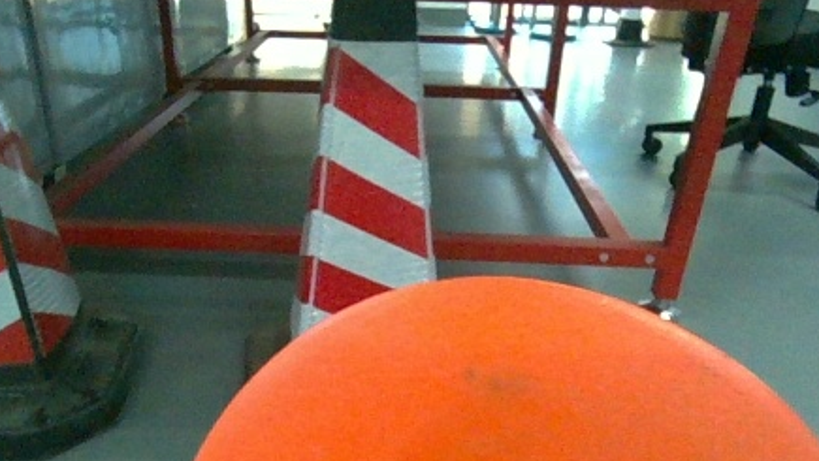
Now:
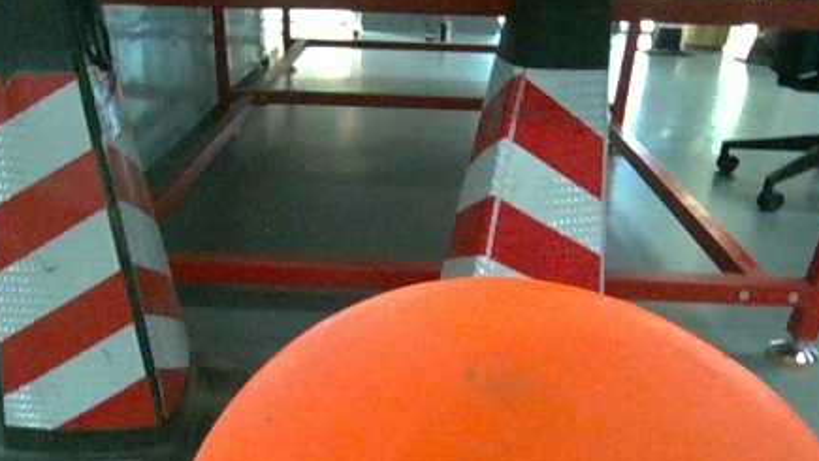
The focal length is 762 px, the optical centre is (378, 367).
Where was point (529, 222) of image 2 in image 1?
[356, 179]
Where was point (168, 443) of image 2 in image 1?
[47, 379]
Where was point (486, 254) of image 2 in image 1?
[319, 209]
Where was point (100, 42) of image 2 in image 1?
out of view
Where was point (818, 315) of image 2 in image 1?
[675, 276]
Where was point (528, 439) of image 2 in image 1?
moved
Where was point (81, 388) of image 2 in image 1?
out of view
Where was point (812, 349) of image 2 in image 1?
[673, 308]
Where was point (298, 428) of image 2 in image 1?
moved
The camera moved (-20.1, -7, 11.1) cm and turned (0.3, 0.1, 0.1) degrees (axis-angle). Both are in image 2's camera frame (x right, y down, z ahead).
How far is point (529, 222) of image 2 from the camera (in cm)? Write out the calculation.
Same point in image 1: (356, 179)
Lens distortion: small
With the camera's turn undone = (356, 179) rotated by (-0.3, -0.1, -0.1) degrees = (354, 183)
Shift in x = 354 - 529 = -175 px
Pixels from centre = 354 - 378 = -24 px
Depth = (focal length · move right - pixels from centre · move ahead) / shift = (762 · (-20.1) - (-24) · 11.1) / (-175) = (-15316.2 - (-266.4)) / (-175) = -15049.8 / (-175) = 86.0 cm
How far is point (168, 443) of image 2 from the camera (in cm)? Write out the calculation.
Same point in image 1: (47, 379)
Lens distortion: small
With the camera's turn undone = (47, 379) rotated by (-0.3, -0.1, -0.1) degrees = (45, 384)
Shift in x = 45 - 168 = -123 px
Pixels from centre = 45 - 378 = -333 px
Depth = (focal length · move right - pixels from centre · move ahead) / shift = (762 · (-20.1) - (-333) · 11.1) / (-123) = (-15316.2 - (-3696.3)) / (-123) = -11619.9 / (-123) = 94.5 cm
